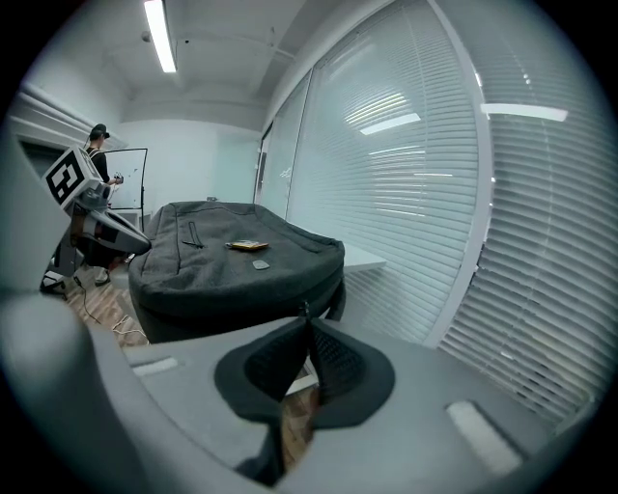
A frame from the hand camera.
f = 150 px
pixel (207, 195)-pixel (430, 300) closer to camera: Pixel (430, 300)
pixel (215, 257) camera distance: 16.9 cm
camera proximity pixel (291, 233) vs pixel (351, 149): Pixel (291, 233)
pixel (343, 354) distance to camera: 6.3 cm
